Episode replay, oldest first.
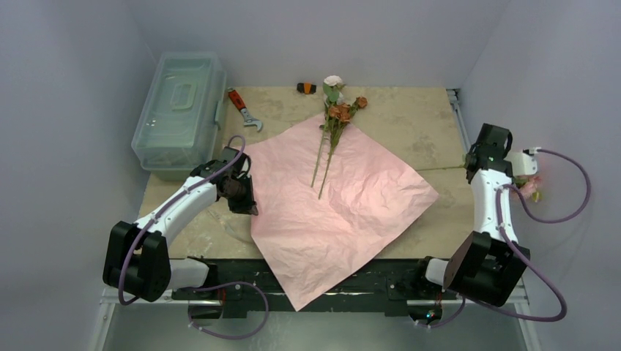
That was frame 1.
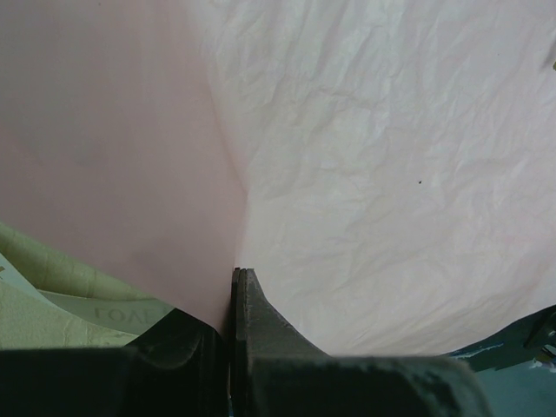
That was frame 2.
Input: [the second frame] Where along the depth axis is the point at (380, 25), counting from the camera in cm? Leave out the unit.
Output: 17.0
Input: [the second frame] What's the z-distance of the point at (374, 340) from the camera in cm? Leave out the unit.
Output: 30.3
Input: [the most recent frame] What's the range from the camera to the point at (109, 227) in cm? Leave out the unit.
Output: 17.3
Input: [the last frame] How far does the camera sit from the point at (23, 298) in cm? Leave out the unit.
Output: 18.6
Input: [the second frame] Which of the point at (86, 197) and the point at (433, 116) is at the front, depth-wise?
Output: point at (86, 197)
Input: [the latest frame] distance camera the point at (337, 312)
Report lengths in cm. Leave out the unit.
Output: 27.6
